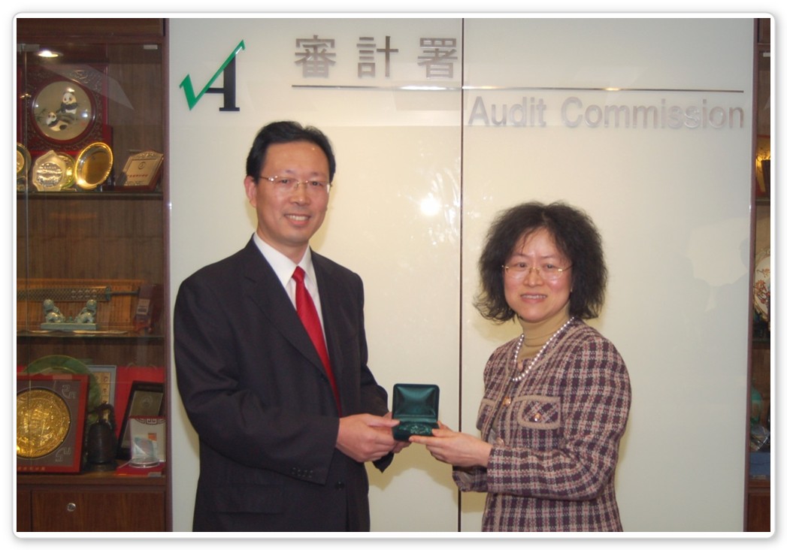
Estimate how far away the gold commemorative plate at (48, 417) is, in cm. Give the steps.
Endpoints: (52, 374), (52, 473)
True size ≈ 37.2 cm
Size in pixels = 473 - 374 = 99 px
Focal length ≈ 740 px
Distance = focal length · true size / size in pixels = 740 · 37.2 / 99 = 278.1 cm
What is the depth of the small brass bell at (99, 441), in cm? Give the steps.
Endpoints: (101, 404), (100, 470)
True size ≈ 25.1 cm
Size in pixels = √((101 - 100)² + (470 - 404)²) = 66 px
Distance = focal length · true size / size in pixels = 740 · 25.1 / 66 = 281.4 cm
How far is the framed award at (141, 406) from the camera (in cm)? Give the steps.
Endpoints: (149, 382), (128, 459)
True size ≈ 30.9 cm
Size in pixels = √((149 - 128)² + (459 - 382)²) = 80 px
Distance = focal length · true size / size in pixels = 740 · 30.9 / 80 = 285.8 cm
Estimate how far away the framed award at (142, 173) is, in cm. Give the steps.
Endpoints: (117, 176), (160, 176)
True size ≈ 16.4 cm
Size in pixels = 160 - 117 = 43 px
Distance = focal length · true size / size in pixels = 740 · 16.4 / 43 = 282.2 cm
